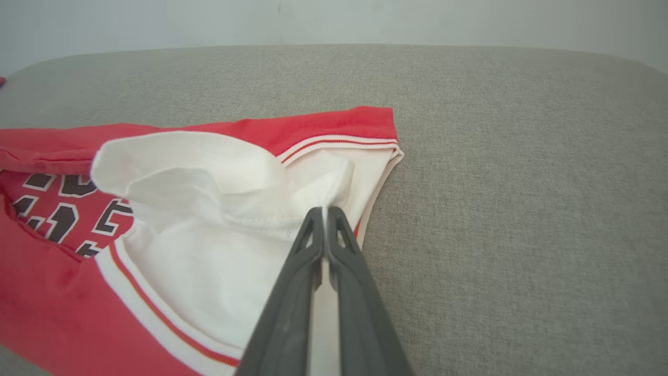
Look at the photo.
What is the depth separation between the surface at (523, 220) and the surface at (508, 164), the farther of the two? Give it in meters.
0.024 meters
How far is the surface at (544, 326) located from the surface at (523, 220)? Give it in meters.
0.055 meters
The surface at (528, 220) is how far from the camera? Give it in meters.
0.141 meters
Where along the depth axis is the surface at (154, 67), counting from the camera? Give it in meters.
0.309 meters
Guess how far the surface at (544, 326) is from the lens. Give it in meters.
0.111 meters
